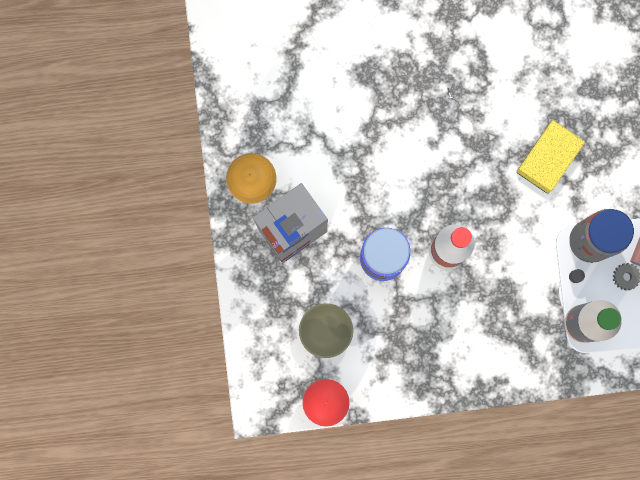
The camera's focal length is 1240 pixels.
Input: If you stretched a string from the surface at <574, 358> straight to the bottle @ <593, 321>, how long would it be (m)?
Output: 0.33 meters
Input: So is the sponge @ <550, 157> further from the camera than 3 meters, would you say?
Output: no
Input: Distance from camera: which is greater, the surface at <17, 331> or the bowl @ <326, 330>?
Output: the surface at <17, 331>
